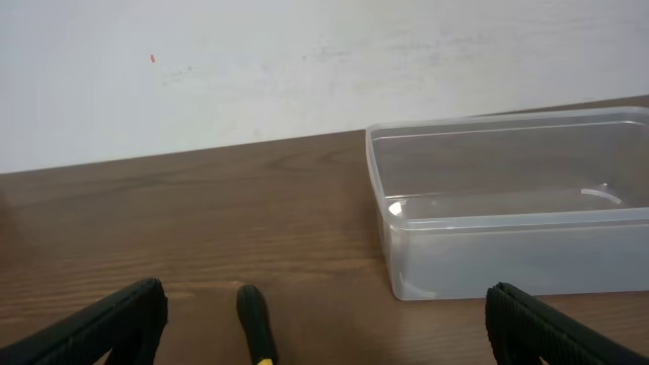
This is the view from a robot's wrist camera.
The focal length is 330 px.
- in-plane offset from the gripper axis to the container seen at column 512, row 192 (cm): 23.3 right, 11.9 down
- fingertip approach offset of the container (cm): 29.4
